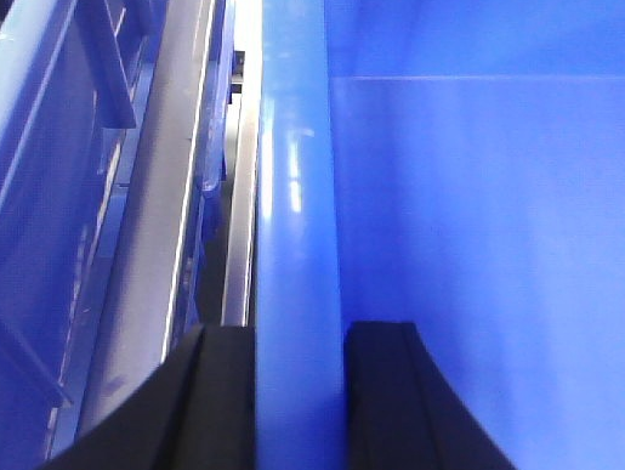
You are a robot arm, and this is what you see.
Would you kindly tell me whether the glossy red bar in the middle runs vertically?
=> The glossy bar in the middle does run vertically, but it is blue rather than red.
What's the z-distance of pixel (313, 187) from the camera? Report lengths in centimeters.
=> 11.8 cm
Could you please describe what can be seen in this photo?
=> A glossy blue bar or edge runs vertically through the middle of this close-up view, with two blurry dark gripper fingers on either side of it at the bottom. To the right is a broad, smooth blue surface, and to the left are silvery metallic strips alongside more blue parts.
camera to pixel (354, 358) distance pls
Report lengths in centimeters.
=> 9.7 cm
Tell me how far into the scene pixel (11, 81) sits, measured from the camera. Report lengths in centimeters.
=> 18.5 cm
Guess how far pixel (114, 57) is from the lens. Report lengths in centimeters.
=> 32.2 cm
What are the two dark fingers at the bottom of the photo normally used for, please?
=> They look like gripper fingers, which are normally used for grasping and holding objects.
